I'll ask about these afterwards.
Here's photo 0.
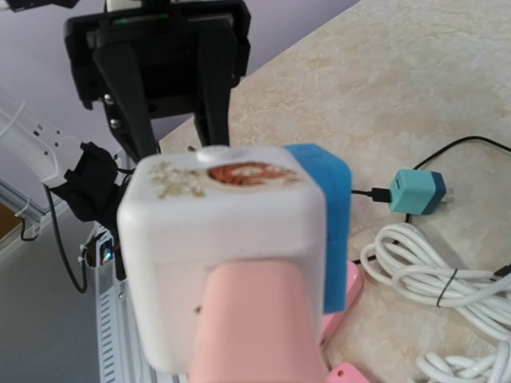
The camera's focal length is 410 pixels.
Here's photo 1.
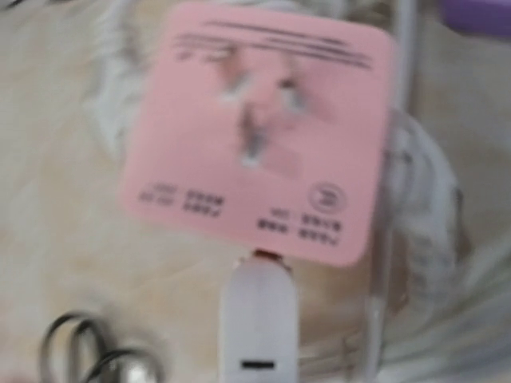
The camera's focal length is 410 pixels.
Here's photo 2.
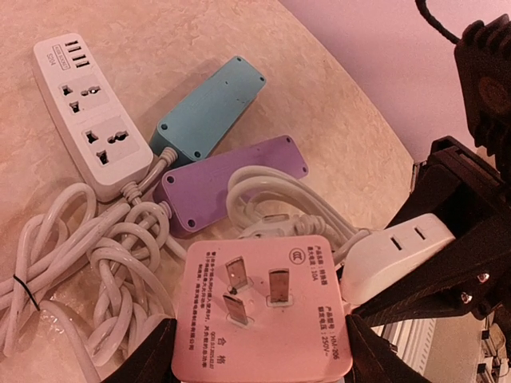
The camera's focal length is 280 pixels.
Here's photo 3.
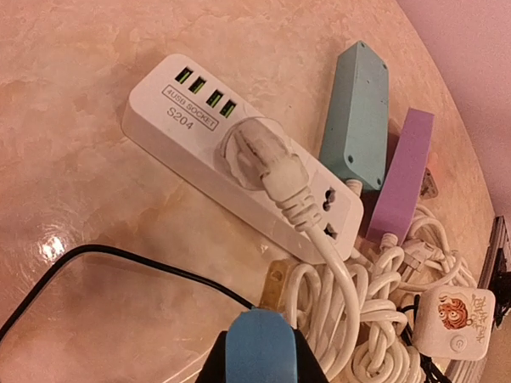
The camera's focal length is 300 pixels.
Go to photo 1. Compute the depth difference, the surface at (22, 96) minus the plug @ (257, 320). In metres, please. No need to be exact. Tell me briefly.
Approximately 0.21 m.
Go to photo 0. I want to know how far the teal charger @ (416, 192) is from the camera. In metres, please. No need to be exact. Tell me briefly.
About 0.36 m from the camera.
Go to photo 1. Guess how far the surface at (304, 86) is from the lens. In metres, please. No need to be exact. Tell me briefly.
0.09 m or so.
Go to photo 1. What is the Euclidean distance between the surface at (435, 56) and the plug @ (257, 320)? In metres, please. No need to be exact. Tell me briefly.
About 0.17 m.
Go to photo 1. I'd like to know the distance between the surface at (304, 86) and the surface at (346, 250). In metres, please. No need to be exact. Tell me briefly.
Somewhere around 0.04 m.
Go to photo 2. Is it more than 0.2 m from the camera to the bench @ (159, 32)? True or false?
true
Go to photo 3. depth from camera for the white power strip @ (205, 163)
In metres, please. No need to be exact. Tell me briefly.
Approximately 0.15 m.
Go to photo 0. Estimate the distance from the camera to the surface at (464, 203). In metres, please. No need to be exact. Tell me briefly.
About 0.37 m from the camera.
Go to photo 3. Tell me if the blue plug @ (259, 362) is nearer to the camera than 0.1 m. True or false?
true
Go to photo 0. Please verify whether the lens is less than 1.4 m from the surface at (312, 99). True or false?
true
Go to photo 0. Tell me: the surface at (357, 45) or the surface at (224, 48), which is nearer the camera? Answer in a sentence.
The surface at (224, 48) is closer to the camera.
